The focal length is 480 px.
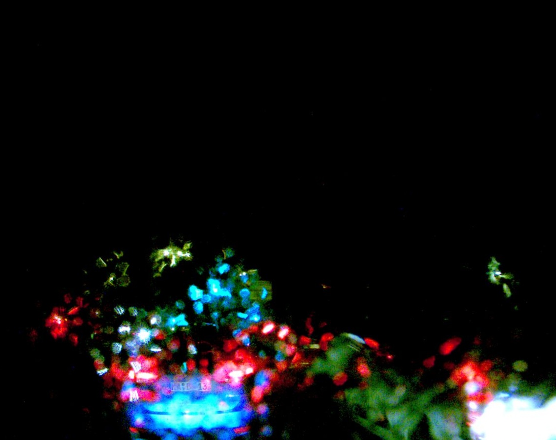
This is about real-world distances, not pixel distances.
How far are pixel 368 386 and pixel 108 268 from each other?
974 centimetres

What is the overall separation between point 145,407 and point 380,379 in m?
2.70

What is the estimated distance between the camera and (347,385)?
6.75 metres

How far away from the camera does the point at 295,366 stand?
48.8 ft

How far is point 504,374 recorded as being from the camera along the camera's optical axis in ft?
12.2

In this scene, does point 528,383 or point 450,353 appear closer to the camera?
point 528,383

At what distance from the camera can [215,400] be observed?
502 centimetres

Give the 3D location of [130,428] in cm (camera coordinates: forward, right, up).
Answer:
(473, -158, -216)

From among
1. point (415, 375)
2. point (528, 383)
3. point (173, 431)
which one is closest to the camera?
point (528, 383)

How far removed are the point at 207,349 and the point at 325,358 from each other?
34.4 feet

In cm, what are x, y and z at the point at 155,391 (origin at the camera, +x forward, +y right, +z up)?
(498, -135, -183)

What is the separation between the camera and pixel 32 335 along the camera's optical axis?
2750 cm

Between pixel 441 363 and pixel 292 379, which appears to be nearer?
pixel 441 363

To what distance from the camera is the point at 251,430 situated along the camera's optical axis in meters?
5.01

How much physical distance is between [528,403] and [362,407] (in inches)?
107

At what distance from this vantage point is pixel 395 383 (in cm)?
493

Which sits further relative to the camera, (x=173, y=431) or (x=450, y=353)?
(x=173, y=431)

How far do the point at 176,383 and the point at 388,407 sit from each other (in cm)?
234

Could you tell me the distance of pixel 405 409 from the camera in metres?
4.73

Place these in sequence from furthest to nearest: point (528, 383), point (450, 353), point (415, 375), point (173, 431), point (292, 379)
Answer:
point (292, 379)
point (173, 431)
point (415, 375)
point (450, 353)
point (528, 383)

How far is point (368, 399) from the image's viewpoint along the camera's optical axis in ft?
18.8

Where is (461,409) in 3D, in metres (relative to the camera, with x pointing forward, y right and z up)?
(3.67, 1.40, -1.41)

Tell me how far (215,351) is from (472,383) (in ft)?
8.66
